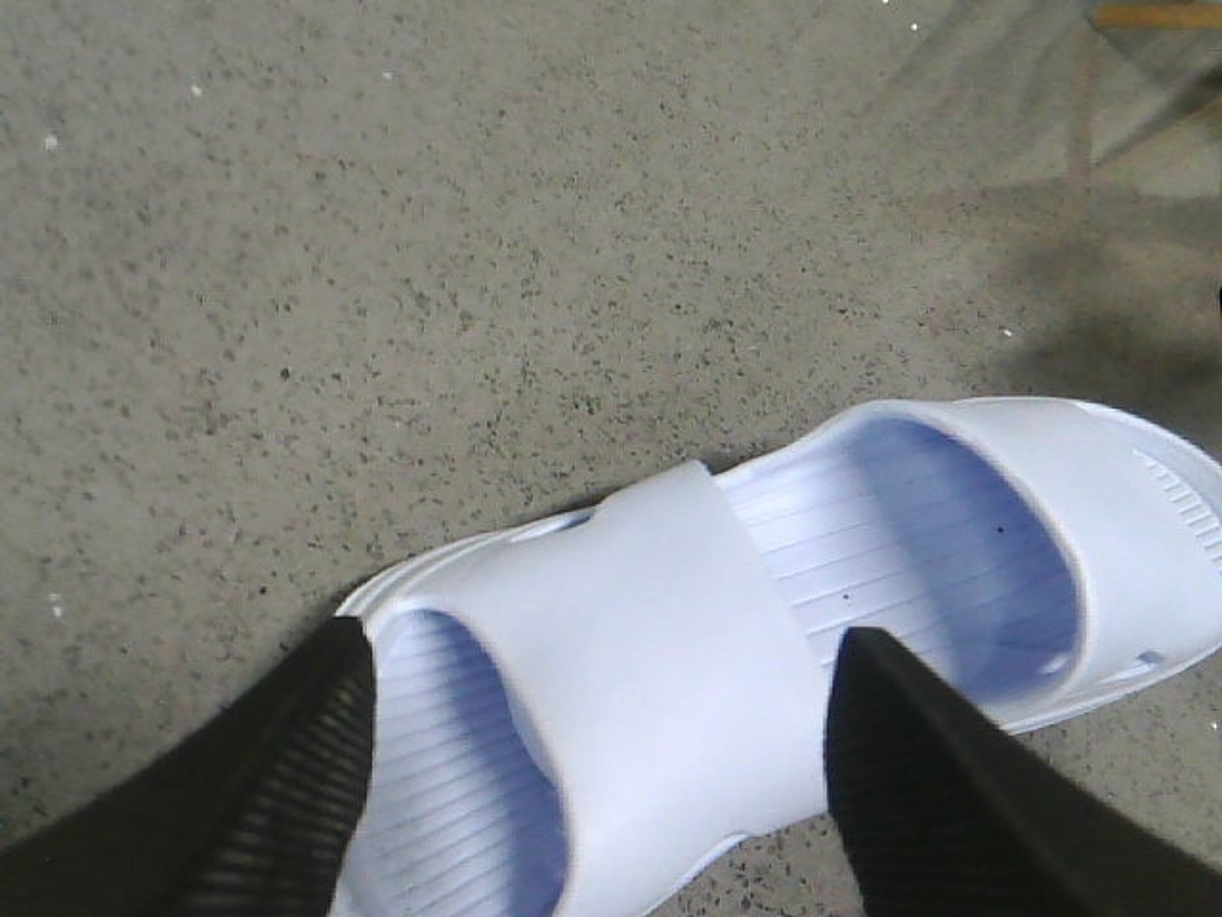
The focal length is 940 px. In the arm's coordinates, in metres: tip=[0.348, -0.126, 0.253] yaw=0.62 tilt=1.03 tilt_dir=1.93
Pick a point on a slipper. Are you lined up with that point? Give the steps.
Slipper: pixel (604, 677)
Where the gripper would land, going straight down: (386, 849)
Gap right in the image ≈ 0.037 m
Gap up in the image ≈ 0.035 m
Image right, in the arm's axes = (cos(yaw), sin(yaw)) = (cos(0.62), sin(0.62)) = (0.814, 0.581)
Image up, in the arm's axes = (-sin(yaw), cos(yaw)) = (-0.581, 0.814)
Move = gap right × image right + gap up × image up = 0.037 × (0.814, 0.581) + 0.035 × (-0.581, 0.814) = (0.010, 0.050) m
New position = tip + move = (0.348, -0.126) + (0.010, 0.050) = (0.358, -0.076) m
Length of the move = √(0.010² + 0.050²) = 0.051 m
Lined up (within 0.02 m)? 0.051 ≥ 0.02, so no
